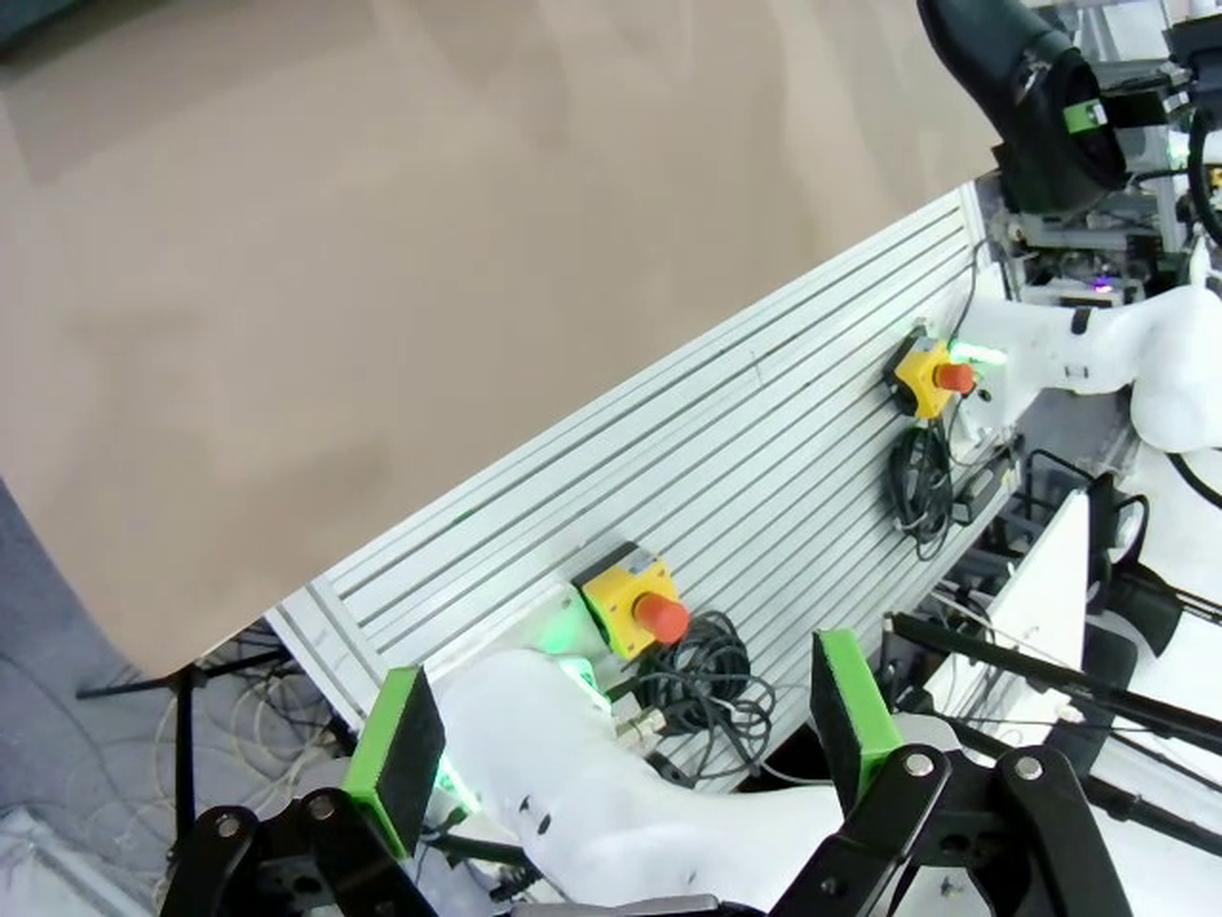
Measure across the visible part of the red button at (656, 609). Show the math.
Actual span ≈ 5.1 cm
Edge pixels: (640, 596), (684, 633)
Span in the image = sqrt((684 - 640)^2 + (633 - 596)^2) = 57 px
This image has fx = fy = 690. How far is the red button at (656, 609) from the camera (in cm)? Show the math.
Depth = focal length * actual span / span in the image = 690 * 5.1 / 57 = 61.7 cm
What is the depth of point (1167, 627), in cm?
207.2
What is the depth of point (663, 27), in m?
0.428
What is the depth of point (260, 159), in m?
0.315
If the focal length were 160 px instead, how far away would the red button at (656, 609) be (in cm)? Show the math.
Depth = focal length * actual span / span in the image = 160 * 5.1 / 57 = 14.3 cm
